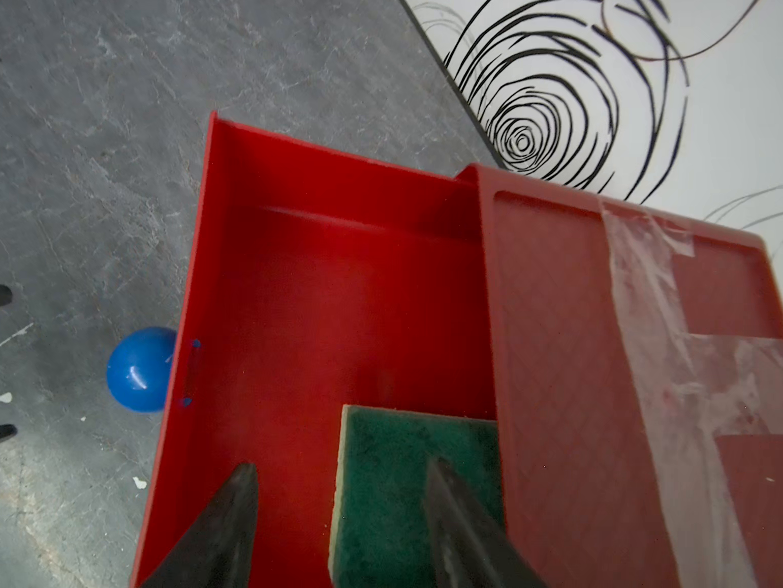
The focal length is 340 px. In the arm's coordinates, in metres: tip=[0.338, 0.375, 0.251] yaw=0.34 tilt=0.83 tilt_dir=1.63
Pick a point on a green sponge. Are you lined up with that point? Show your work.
Green sponge: pixel (388, 440)
Spot straight below the gripper: (296, 445)
Offset right in the picture ≈ 0.040 m
Offset up in the picture ≈ 0.003 m
Picture right, in the arm's axes = (cos(yaw), sin(yaw)) = (cos(0.34), sin(0.34)) = (0.943, 0.333)
Picture up, in the arm's axes = (-sin(yaw), cos(yaw)) = (-0.333, 0.943)
Move = offset right × picture right + offset up × picture up = 0.040 × (0.943, 0.333) + 0.003 × (-0.333, 0.943) = (0.037, 0.016) m
New position = tip + move = (0.338, 0.375) + (0.037, 0.016) = (0.375, 0.391) m
Length of the move = √(0.037² + 0.016²) = 0.040 m
Lined up (within 0.02 m)? 0.040 ≥ 0.02, so no
